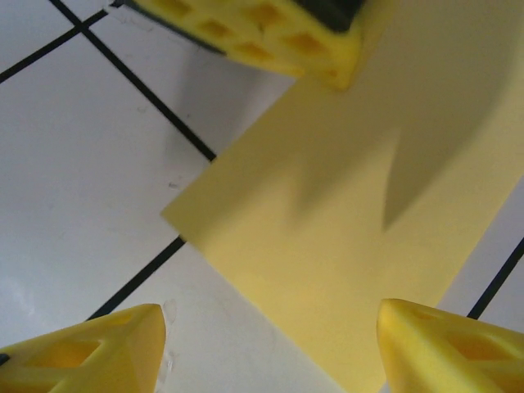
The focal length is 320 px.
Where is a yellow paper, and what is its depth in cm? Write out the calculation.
Pixel: (357, 196)
Endpoints: (310, 78), (477, 239)
Size in the image = √((477 - 310)² + (239 - 78)²) = 232 px
Real size ≈ 9.8 cm
Distance from the camera = focal length · real size / size in the image = 320 · 9.8 / 232 = 13.5 cm
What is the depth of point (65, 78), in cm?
13.3
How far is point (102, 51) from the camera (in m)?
0.138
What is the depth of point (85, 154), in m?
0.126
